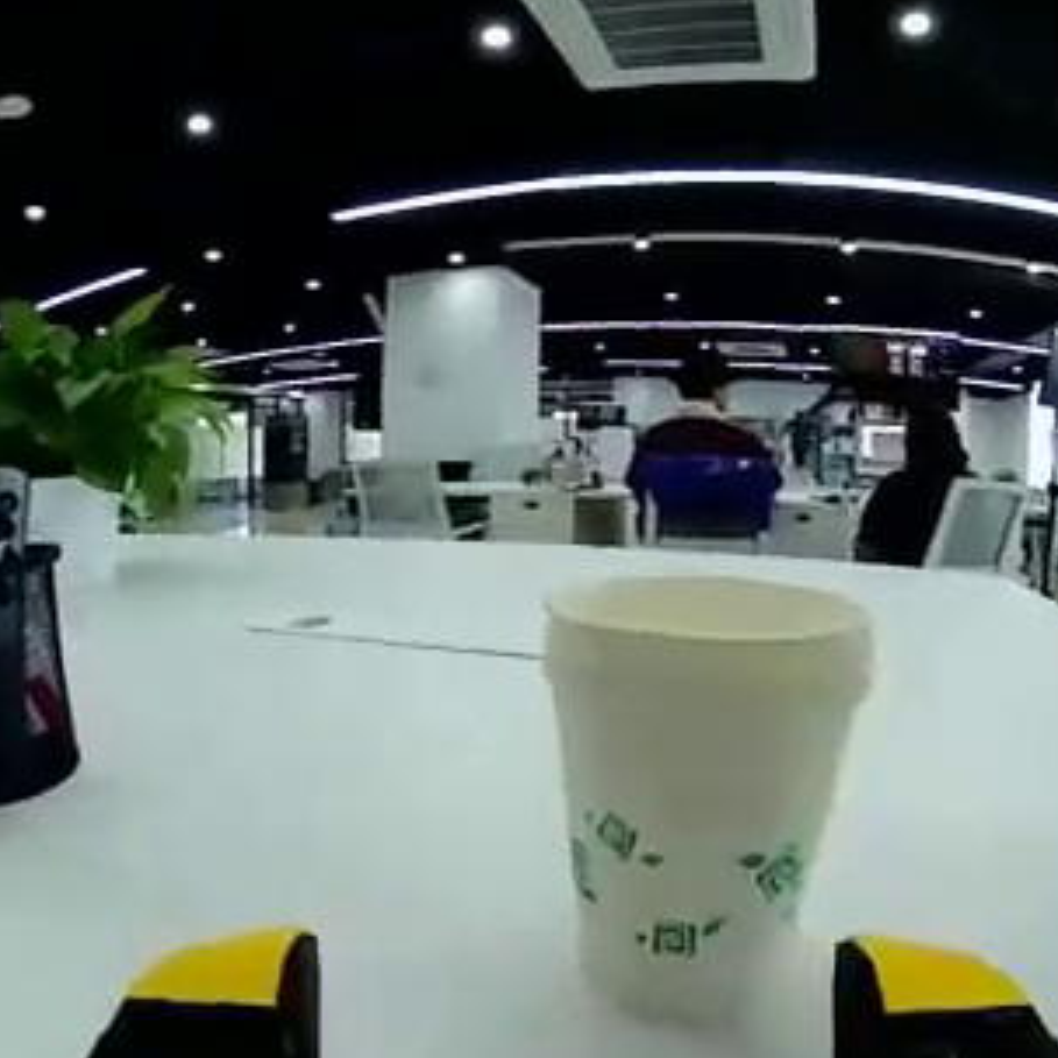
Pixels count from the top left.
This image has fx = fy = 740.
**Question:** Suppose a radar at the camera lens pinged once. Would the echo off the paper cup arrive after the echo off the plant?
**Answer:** no

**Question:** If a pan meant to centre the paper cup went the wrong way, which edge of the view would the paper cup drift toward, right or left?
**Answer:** right

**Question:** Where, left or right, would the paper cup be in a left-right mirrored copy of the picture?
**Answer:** left

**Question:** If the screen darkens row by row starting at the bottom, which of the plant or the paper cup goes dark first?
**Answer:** the paper cup

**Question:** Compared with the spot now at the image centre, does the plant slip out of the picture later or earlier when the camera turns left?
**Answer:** later

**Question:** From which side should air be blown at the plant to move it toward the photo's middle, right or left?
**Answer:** left

